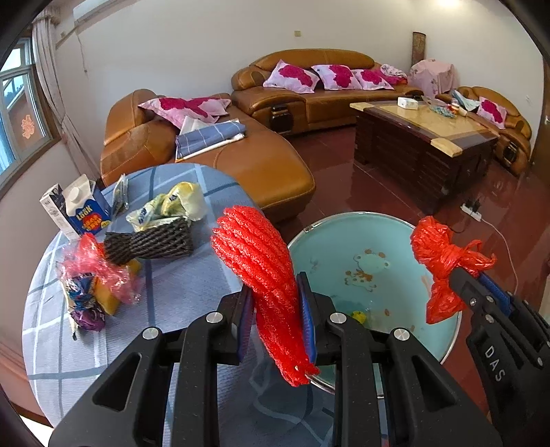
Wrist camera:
**Question:** Estimate, in the real 3D scene, the distance from the surface at (187,143) to the surface at (272,63). In cm, please.
**Answer:** 160.1

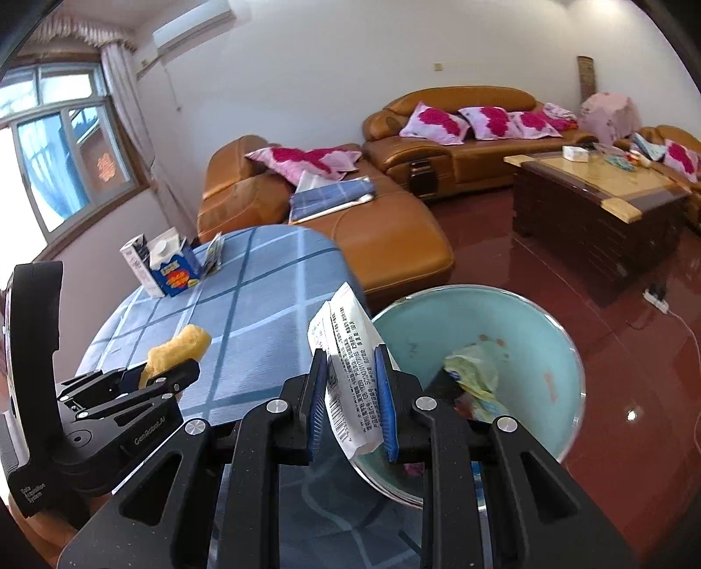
**Question:** Estimate, in the real 3D scene, the distance from the surface at (326,463) to the surface at (383,98). In cm, please.
**Answer:** 275.7

